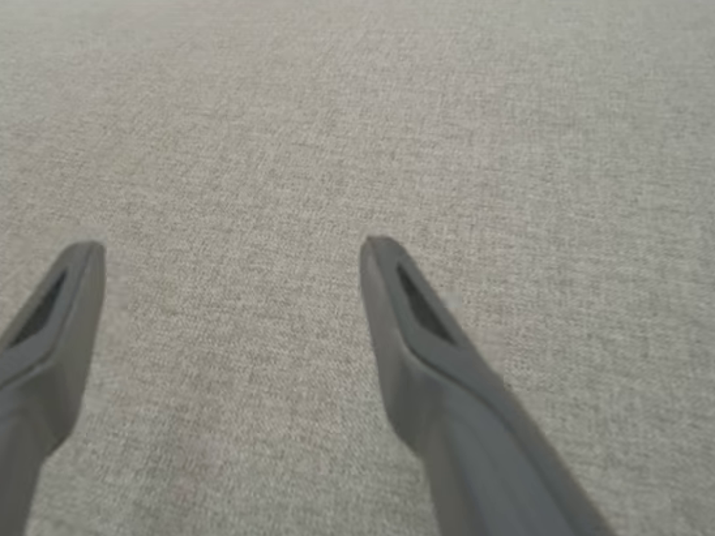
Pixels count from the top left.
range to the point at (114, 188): 204 millimetres
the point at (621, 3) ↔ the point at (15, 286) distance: 280 millimetres
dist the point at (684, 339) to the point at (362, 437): 77 millimetres
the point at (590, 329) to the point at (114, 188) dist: 148 millimetres
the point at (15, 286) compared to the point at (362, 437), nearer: the point at (362, 437)
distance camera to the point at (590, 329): 161 millimetres
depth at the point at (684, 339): 158 millimetres
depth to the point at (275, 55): 270 millimetres
